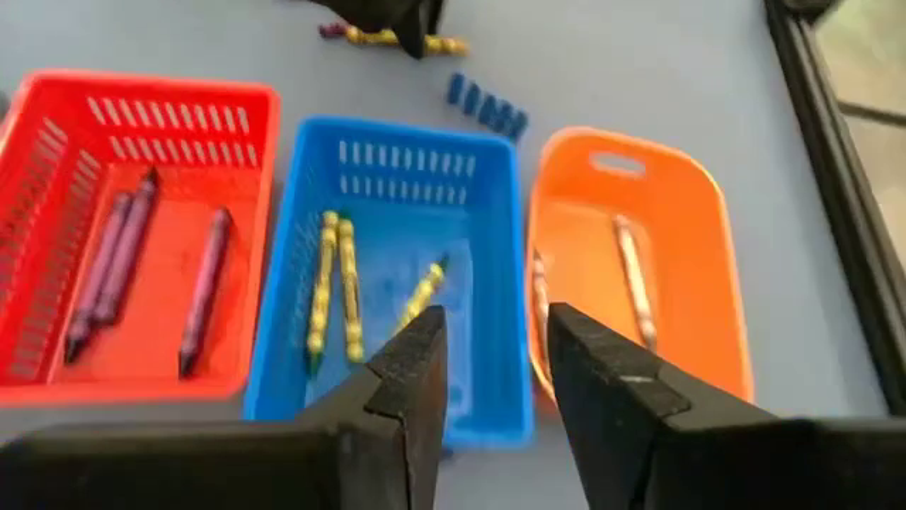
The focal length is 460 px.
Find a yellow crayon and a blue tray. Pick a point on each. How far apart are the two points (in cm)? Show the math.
Yellow crayon: at (347, 245), depth ~ 25.5 cm
Blue tray: at (419, 182), depth ~ 26.7 cm
Difference in the image plane ~ 5.4 cm
Depth difference = 26.7 - 25.5 = 1.2 cm
Straight-line distance = sqrt(difference in the image plane**2 + depth difference**2) = sqrt(5.4**2 + 1.2**2) = 5.5 cm
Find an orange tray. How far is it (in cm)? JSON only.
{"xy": [656, 189], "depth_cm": 28.0}
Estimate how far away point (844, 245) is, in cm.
32.8
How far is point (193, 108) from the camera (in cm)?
23.6
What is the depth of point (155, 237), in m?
0.246
